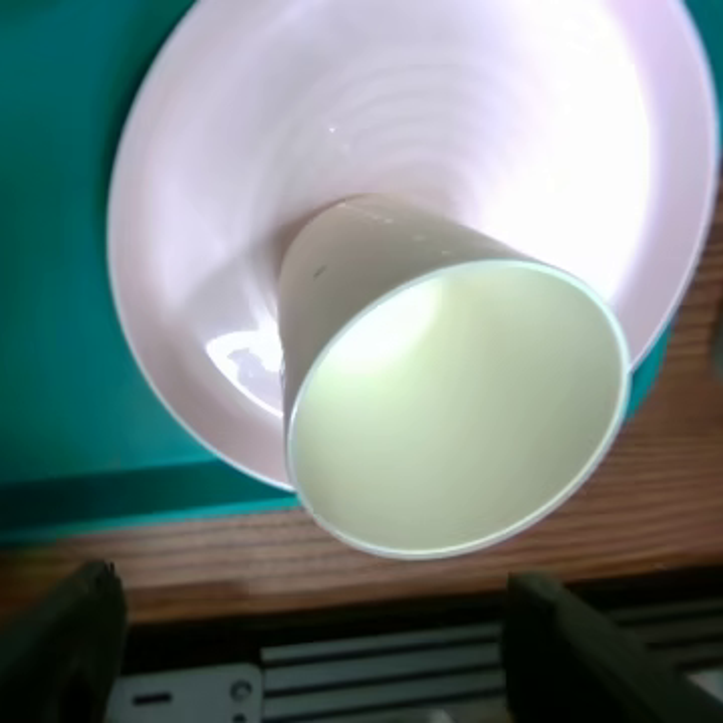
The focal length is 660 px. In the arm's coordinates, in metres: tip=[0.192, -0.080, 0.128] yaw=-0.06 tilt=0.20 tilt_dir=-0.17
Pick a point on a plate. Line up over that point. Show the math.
Plate: at (517, 111)
Where the gripper would land: (232, 284)
Offset right in the image: about 0.088 m
Offset up in the image: about 0.051 m
Image right, in the arm's axes = (cos(yaw), sin(yaw)) = (cos(-0.06), sin(-0.06)) = (0.998, -0.060)
Image up, in the arm's axes = (-sin(yaw), cos(yaw)) = (0.060, 0.998)
Move = offset right * image right + offset up * image up = 0.088 * (0.998, -0.060) + 0.051 * (0.060, 0.998) = (0.091, 0.046) m
New position = tip + move = (0.192, -0.080) + (0.091, 0.046) = (0.283, -0.034) m
Distance to move = sqrt(0.091^2 + 0.046^2) = 0.102 m
Lined up before the move (within 0.02 m)? 0.102 >= 0.02, so no
